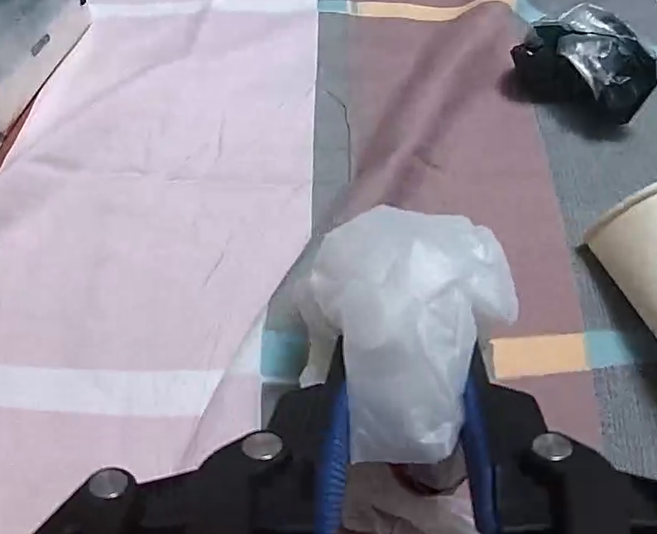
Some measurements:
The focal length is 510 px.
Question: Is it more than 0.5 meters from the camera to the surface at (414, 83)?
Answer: No

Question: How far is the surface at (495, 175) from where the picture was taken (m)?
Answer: 0.20

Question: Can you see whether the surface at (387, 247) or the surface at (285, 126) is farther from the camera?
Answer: surface at (285, 126)

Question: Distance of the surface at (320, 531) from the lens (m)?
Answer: 0.07

